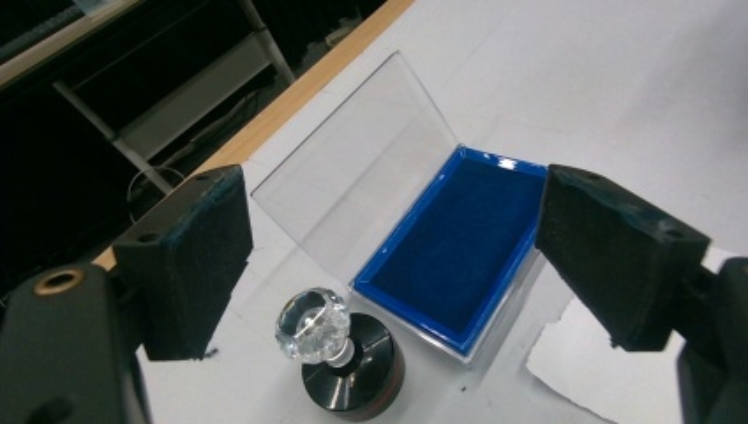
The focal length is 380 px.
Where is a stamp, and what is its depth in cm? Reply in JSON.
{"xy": [339, 345], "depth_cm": 16.6}
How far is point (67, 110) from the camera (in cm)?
132.0
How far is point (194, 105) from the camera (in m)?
1.633
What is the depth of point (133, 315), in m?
0.066
